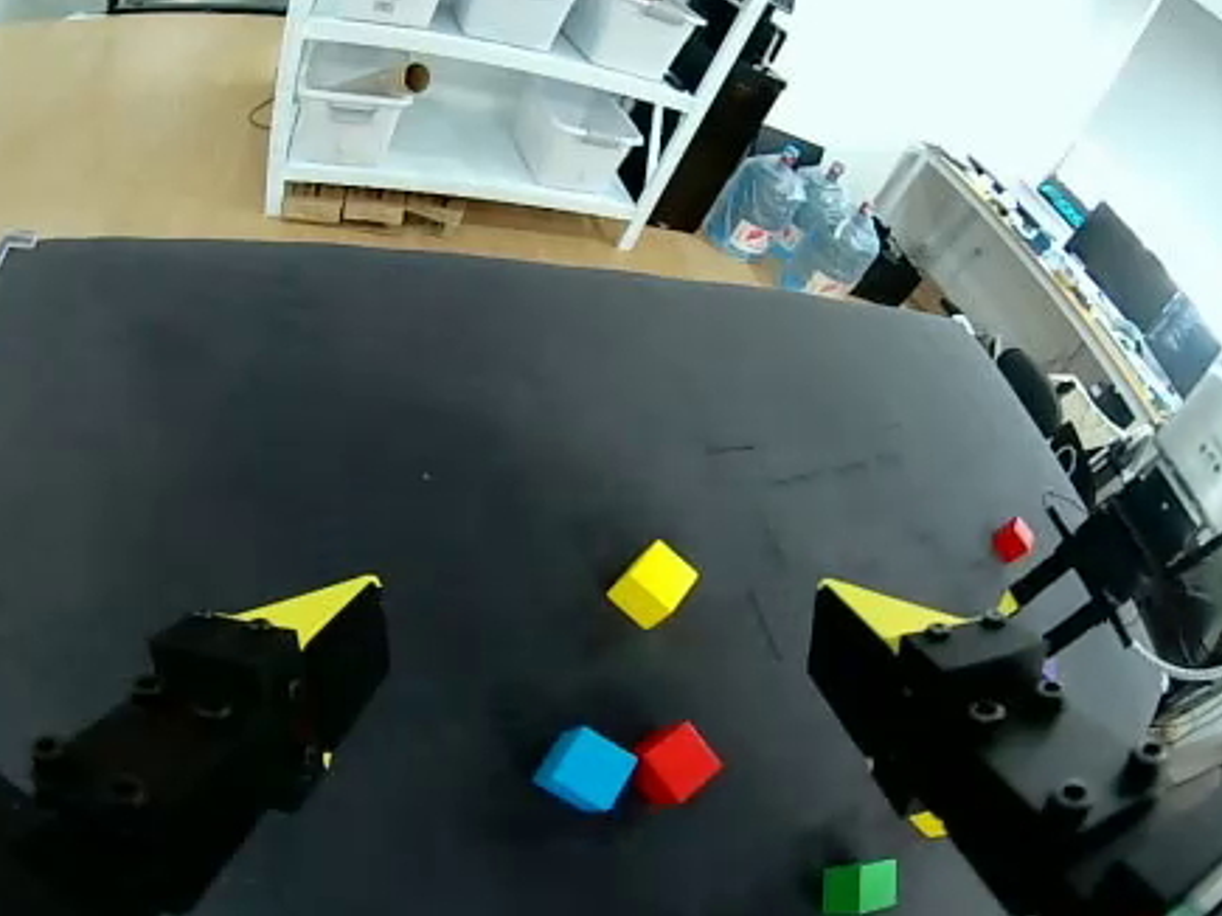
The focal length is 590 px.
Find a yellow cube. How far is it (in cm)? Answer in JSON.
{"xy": [661, 577], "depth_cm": 28.9}
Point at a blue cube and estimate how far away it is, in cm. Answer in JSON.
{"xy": [585, 768], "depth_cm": 20.9}
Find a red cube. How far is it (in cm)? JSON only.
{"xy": [678, 765], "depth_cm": 22.3}
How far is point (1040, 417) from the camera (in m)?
1.325
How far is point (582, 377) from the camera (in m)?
0.405
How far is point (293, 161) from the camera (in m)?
1.349
